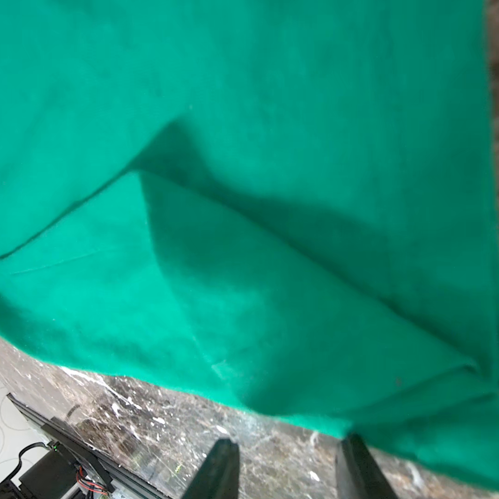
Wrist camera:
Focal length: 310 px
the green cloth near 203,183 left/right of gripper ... left
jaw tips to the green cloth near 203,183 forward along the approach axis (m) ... 0.019
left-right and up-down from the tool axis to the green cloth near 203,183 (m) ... left: 0.022, up: 0.072
